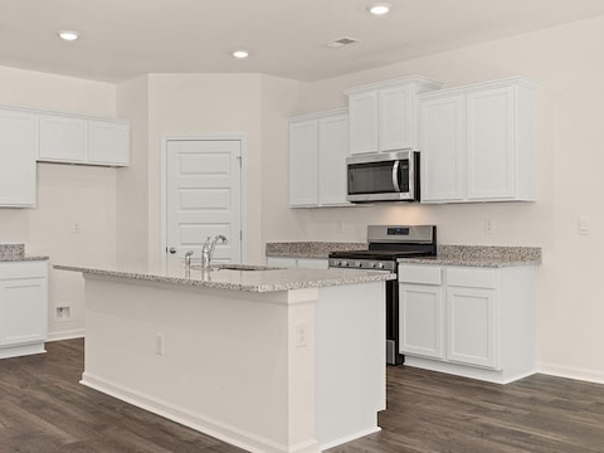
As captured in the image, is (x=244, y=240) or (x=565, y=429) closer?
(x=565, y=429)

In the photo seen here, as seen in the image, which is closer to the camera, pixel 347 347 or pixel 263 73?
pixel 347 347

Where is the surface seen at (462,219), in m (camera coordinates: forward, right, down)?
(5.65, 1.39, -0.06)

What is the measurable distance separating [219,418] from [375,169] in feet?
9.65

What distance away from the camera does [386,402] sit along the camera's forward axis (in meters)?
4.28

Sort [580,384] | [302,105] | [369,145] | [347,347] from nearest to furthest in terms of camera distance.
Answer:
[347,347]
[580,384]
[369,145]
[302,105]

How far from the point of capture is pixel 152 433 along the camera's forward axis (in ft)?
12.0

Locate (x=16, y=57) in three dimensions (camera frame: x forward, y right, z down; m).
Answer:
(6.00, -2.61, -1.55)

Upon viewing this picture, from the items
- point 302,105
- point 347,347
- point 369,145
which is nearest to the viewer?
point 347,347

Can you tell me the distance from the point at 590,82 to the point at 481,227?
1.42m

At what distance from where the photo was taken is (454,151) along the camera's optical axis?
5307 millimetres

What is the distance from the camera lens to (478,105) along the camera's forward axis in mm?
5142

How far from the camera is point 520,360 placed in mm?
5003

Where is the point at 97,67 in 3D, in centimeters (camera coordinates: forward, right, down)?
(638, -200, -156)

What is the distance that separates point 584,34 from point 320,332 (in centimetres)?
324

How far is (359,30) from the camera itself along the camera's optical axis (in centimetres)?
518

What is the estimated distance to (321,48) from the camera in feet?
18.8

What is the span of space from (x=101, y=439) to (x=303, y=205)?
366 centimetres

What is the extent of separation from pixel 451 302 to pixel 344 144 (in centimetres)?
200

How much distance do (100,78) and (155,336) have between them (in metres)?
3.74

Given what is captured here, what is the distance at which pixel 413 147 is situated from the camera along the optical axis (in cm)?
559

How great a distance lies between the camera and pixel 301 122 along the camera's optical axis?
6.74 metres

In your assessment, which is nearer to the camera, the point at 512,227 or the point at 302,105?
the point at 512,227
